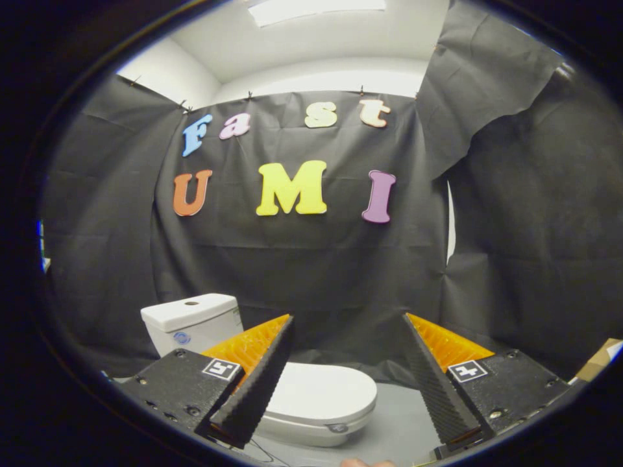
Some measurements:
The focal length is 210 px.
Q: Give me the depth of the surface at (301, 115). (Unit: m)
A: 1.111
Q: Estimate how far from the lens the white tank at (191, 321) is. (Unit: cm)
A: 45.1
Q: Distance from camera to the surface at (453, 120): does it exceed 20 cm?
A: Yes
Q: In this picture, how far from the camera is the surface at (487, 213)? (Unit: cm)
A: 52.3
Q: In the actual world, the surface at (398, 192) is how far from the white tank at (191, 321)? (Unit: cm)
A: 109.0
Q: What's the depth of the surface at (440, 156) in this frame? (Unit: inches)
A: 30.9
